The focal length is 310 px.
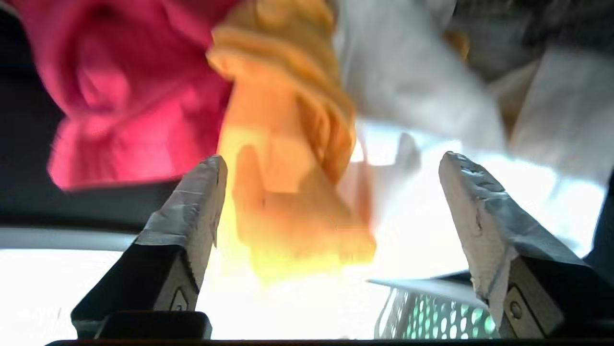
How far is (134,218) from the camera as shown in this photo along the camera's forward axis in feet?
0.650

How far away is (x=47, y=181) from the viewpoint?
165mm

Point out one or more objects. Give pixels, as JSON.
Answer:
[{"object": "laundry basket", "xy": [427, 317]}]

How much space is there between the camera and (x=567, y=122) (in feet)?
0.648

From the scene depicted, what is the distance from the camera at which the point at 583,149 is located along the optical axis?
19.2 centimetres

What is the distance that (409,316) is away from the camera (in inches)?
22.84

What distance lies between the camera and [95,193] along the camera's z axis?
0.182m
